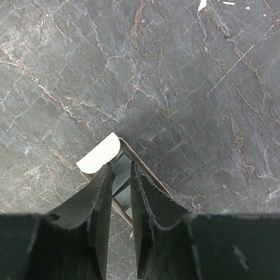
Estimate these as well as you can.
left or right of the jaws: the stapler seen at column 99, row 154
My answer: left.

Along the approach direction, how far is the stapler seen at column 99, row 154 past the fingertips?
0.7 centimetres or so.

